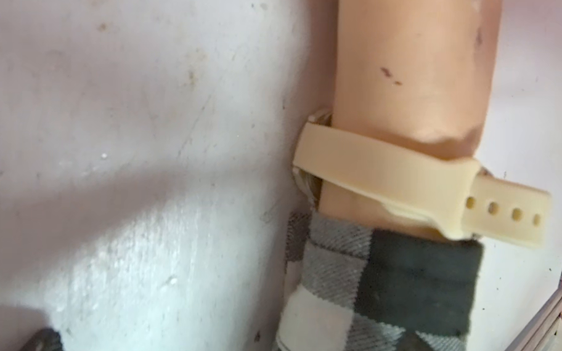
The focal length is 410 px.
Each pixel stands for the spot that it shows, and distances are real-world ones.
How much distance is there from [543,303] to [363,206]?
1.749 ft

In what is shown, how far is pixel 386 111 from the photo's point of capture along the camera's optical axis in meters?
0.123

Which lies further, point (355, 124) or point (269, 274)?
point (269, 274)

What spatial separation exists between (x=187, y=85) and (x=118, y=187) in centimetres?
2.9

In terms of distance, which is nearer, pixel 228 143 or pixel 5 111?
pixel 5 111

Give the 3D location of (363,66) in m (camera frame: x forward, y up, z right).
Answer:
(0.121, 0.030, 0.023)

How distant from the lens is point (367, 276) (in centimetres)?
13.0

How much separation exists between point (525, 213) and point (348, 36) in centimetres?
7.1

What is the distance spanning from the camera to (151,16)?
0.086 meters

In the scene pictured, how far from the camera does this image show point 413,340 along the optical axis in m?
0.098

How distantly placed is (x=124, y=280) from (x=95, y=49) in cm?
5.6

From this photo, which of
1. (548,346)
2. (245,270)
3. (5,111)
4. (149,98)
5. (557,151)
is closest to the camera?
(5,111)

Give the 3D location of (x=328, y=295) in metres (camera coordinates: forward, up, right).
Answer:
(0.134, -0.033, 0.013)

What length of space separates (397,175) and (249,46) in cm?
5.3

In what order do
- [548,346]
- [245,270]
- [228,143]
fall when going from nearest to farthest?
[228,143] → [245,270] → [548,346]

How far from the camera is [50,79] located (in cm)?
7.5

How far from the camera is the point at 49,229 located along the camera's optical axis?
0.086 m

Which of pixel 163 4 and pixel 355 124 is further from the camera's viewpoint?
pixel 355 124

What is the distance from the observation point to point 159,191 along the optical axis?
0.104m

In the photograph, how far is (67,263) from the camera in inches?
3.59

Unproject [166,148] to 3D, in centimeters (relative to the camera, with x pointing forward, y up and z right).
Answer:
(10.1, 0.7, -3.0)

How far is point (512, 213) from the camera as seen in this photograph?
134 millimetres

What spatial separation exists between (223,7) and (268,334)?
111 millimetres
